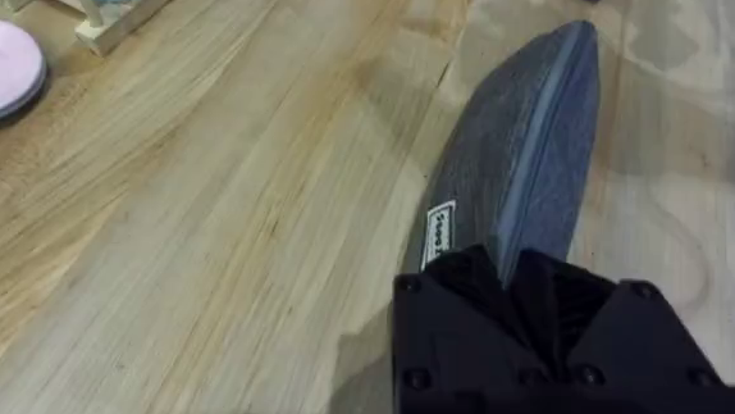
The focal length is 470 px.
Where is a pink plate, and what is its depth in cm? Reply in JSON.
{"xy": [3, 64], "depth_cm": 27.3}
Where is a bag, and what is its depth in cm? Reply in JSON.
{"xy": [528, 153], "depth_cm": 21.6}
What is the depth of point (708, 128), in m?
0.374
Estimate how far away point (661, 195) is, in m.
0.332
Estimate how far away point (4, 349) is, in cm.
21.6
